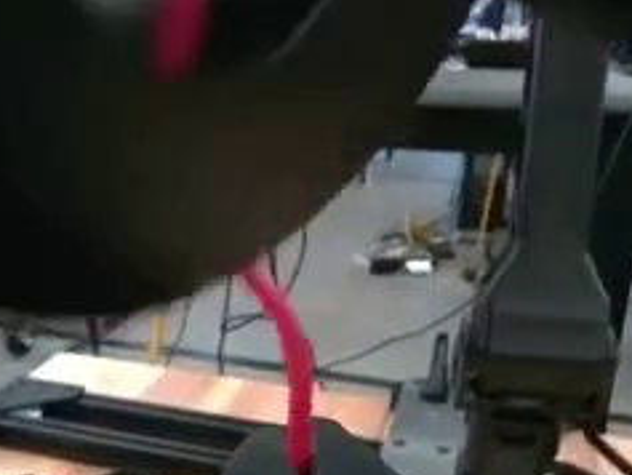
If I'm looking through this camera, how far away is the surface at (228, 36)?
Options: 5.9 centimeters | 3.2 centimeters
5.9 centimeters
For this image, is the surface at (497, 396) less than 40 centimeters away from the camera?
Options: No | Yes
No
From the camera, how far is the surface at (580, 196)?
Options: 33.7 centimeters | 50.2 centimeters
50.2 centimeters
